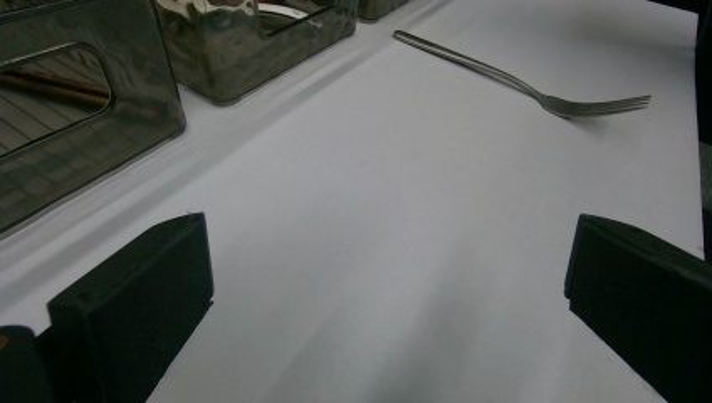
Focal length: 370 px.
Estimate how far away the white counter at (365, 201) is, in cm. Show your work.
True size: about 33.8 cm
Endpoints: (68, 201), (699, 201)
Apparent size = 699 - 68 = 631 px
Distance = focal length * true size / apparent size = 370 * 33.8 / 631 = 19.8 cm
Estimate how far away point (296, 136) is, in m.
0.213
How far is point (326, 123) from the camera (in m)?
0.224
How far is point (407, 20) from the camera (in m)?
0.335
